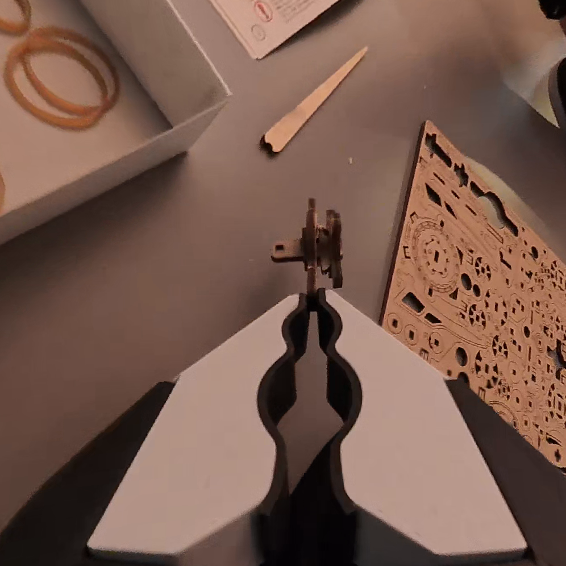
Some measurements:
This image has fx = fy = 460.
Query: Tell me how far into the scene point (528, 203) sits, measured from the camera. [cm] Round it.
Result: ~33 cm
Query: please estimate depth for the punched-out wooden parts sheet located at (486, 299)
[cm] Round it.
Result: ~26 cm
Query: Need depth of the pointed wooden stick located at (312, 104) from the camera. [cm] Round it.
Result: ~22 cm
Query: camera to the grey table located at (8, 381) longer than camera to the small wooden gear assembly located at (317, 245)?
Result: Nope
Query: Range to point (485, 176)? [cm] Round it.
Result: ~30 cm
